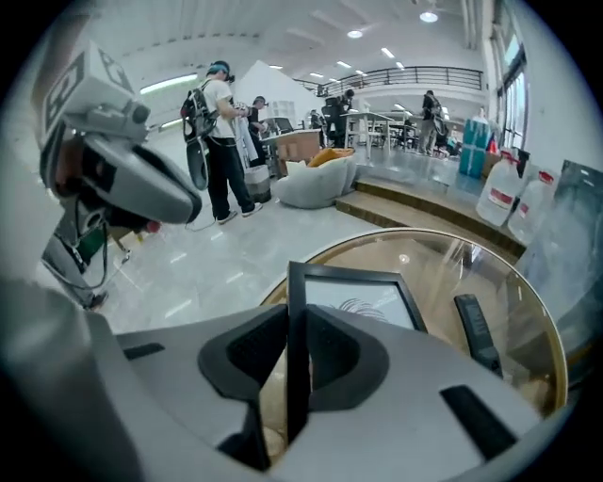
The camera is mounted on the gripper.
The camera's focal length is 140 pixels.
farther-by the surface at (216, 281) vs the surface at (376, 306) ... 69.5 centimeters
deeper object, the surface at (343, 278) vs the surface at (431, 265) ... the surface at (431, 265)
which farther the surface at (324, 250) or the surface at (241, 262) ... the surface at (241, 262)
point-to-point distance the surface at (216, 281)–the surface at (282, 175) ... 204.6 centimeters
